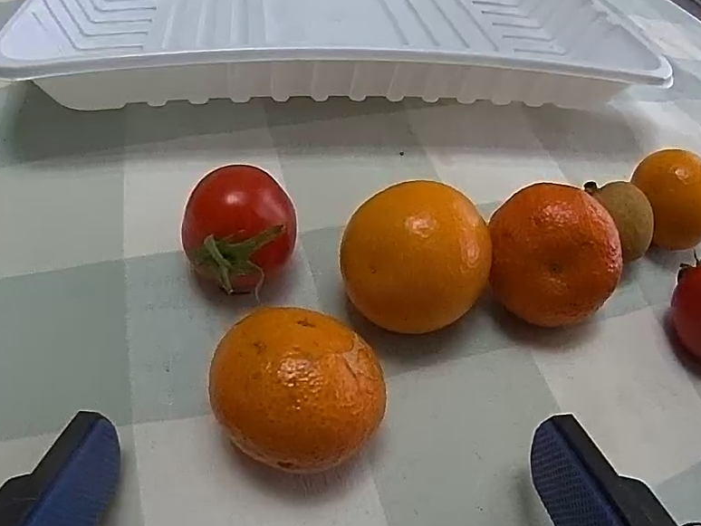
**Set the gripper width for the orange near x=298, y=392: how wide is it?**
3.8 cm

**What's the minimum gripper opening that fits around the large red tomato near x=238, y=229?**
3.2 cm

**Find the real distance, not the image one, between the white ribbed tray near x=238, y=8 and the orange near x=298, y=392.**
23.5 cm

